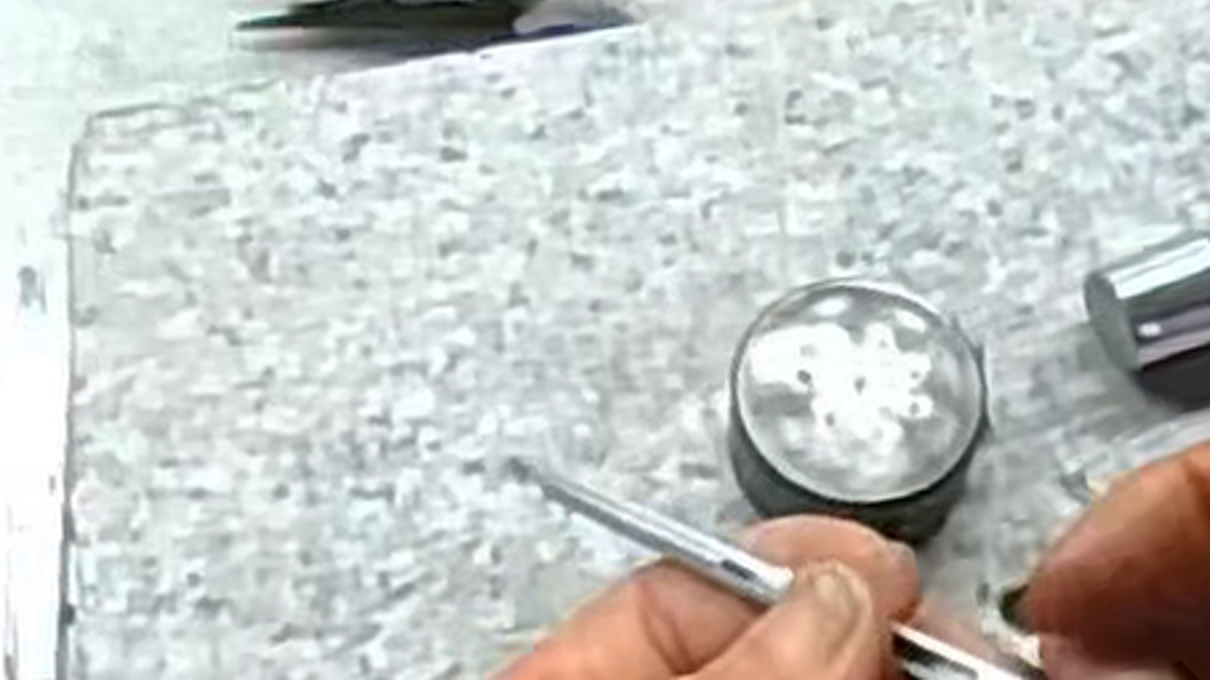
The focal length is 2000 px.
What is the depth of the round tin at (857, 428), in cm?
30.9
